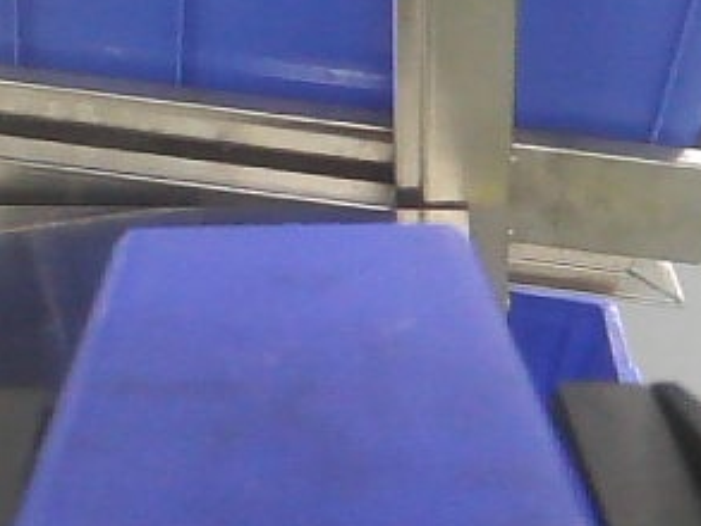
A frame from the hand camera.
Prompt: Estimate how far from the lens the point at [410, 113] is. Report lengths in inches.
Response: About 25.1 in from the camera.

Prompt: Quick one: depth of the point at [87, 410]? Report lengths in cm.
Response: Looks like 9.4 cm.

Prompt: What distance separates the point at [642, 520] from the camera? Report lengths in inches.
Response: The point at [642, 520] sits about 3.6 in away.

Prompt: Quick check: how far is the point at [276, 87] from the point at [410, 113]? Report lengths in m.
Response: 0.106 m

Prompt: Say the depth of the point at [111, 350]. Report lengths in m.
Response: Estimated at 0.102 m.

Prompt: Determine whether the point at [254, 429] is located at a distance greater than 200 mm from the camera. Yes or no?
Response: no

